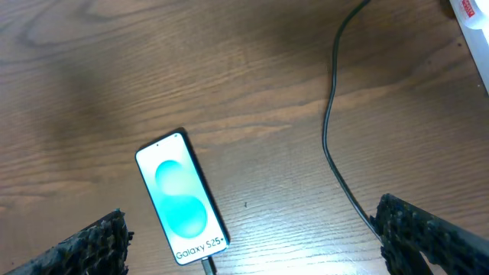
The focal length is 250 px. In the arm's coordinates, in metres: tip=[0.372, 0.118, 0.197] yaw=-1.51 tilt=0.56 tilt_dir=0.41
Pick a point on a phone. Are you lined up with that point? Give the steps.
Phone: pixel (170, 170)
Where the gripper would land: (278, 181)
Error right in the picture: about -0.136 m
Error up in the picture: about 0.011 m
Picture right, in the arm's axes = (cos(yaw), sin(yaw)) = (cos(-1.51), sin(-1.51)) = (0.061, -0.998)
Picture up, in the arm's axes = (-sin(yaw), cos(yaw)) = (0.998, 0.061)
Move = error right * picture right + error up * picture up = -0.136 * (0.061, -0.998) + 0.011 * (0.998, 0.061) = (0.003, 0.136) m
Target = tip + move = (0.372, 0.118) + (0.003, 0.136) = (0.375, 0.254) m
Distance to move = sqrt(0.003^2 + 0.136^2) = 0.136 m
Lined up (within 0.02 m)? 0.136 >= 0.02, so no
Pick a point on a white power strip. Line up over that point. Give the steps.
White power strip: pixel (476, 35)
Where the gripper would land: (278, 181)
Error right in the picture: about 0.197 m
Error up in the picture: about 0.151 m
Picture right, in the arm's axes = (cos(yaw), sin(yaw)) = (cos(-1.51), sin(-1.51)) = (0.061, -0.998)
Picture up, in the arm's axes = (-sin(yaw), cos(yaw)) = (0.998, 0.061)
Move = error right * picture right + error up * picture up = 0.197 * (0.061, -0.998) + 0.151 * (0.998, 0.061) = (0.163, -0.187) m
Target = tip + move = (0.372, 0.118) + (0.163, -0.187) = (0.535, -0.069) m
Distance to move = sqrt(0.163^2 + (-0.187)^2) = 0.248 m
Lined up before moving (within 0.02 m)? 0.248 >= 0.02, so no
